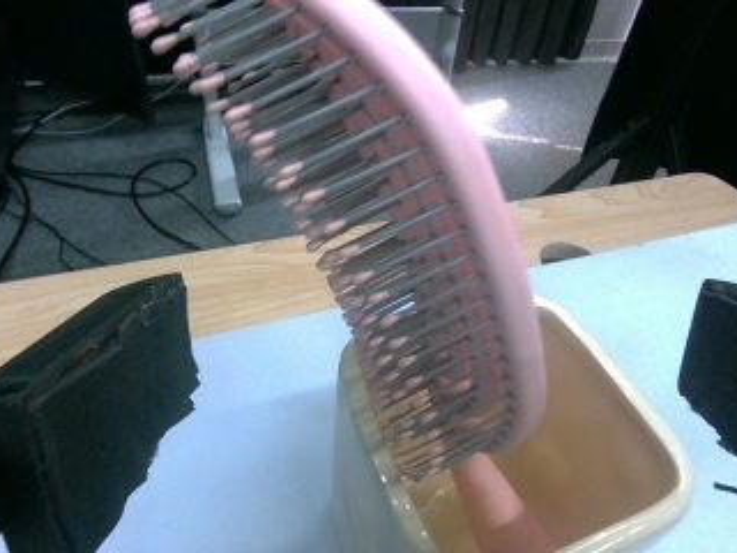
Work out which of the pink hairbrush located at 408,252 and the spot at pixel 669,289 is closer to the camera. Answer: the pink hairbrush located at 408,252
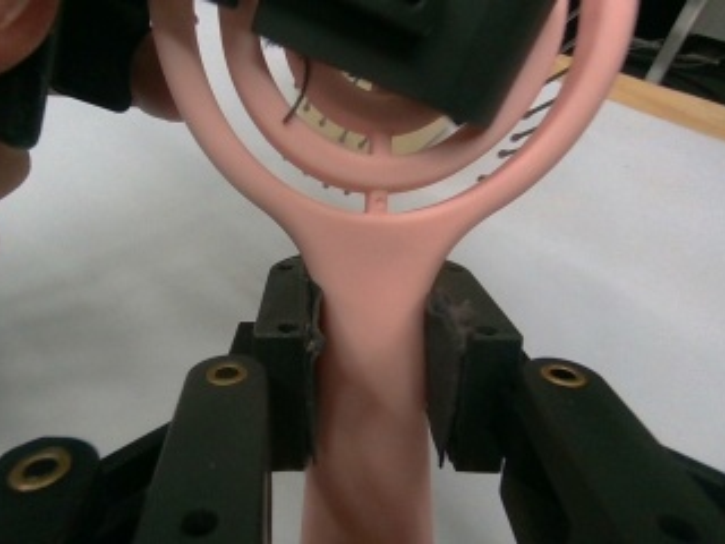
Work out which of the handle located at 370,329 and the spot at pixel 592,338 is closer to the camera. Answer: the handle located at 370,329
